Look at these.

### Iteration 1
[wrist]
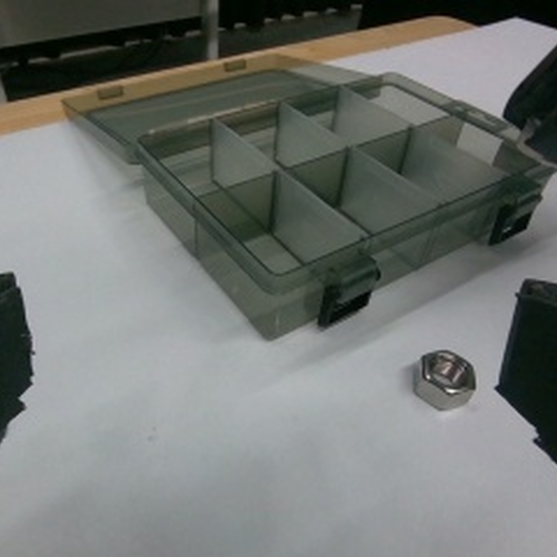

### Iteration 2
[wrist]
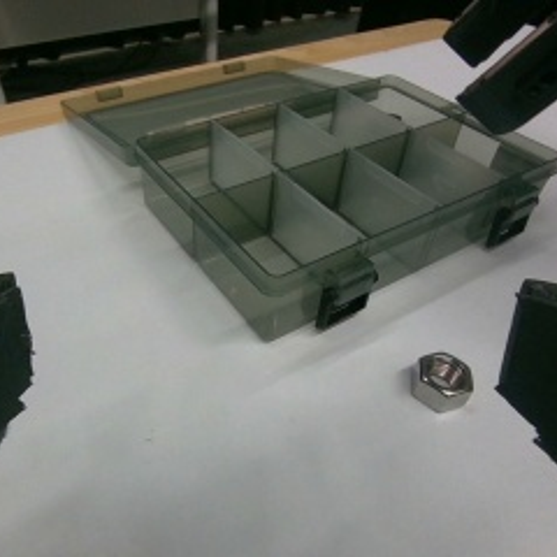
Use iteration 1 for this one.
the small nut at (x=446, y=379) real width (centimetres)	2
